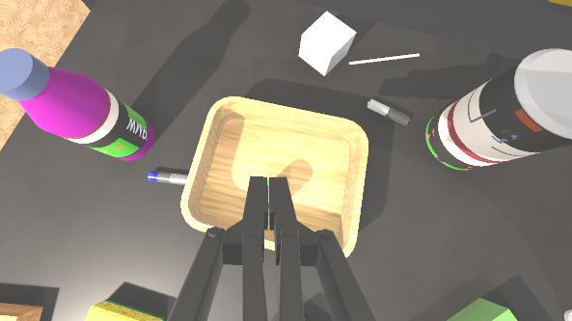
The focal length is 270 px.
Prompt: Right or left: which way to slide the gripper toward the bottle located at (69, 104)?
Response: left

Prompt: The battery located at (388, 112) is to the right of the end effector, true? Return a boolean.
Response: True

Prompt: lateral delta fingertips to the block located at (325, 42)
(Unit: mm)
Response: right: 63

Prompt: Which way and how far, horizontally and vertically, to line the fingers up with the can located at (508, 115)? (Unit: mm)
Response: right: 168 / up: 24

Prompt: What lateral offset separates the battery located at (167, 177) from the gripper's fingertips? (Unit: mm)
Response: left: 101

